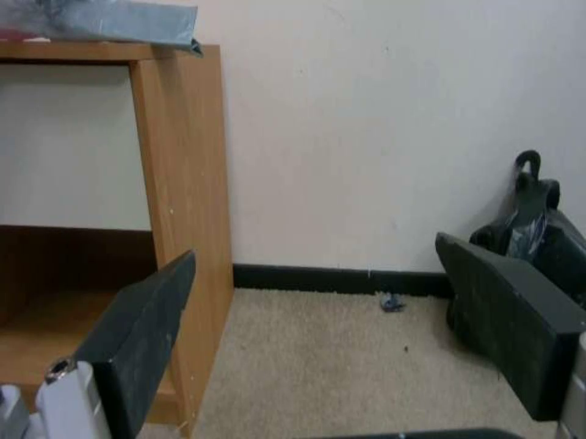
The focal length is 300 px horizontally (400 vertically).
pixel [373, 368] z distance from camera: 598 mm.
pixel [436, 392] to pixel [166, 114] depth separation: 192 mm.
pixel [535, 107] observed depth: 617 mm.
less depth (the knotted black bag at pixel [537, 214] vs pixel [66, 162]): Pixel [66, 162].
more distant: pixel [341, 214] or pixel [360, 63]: Pixel [341, 214].
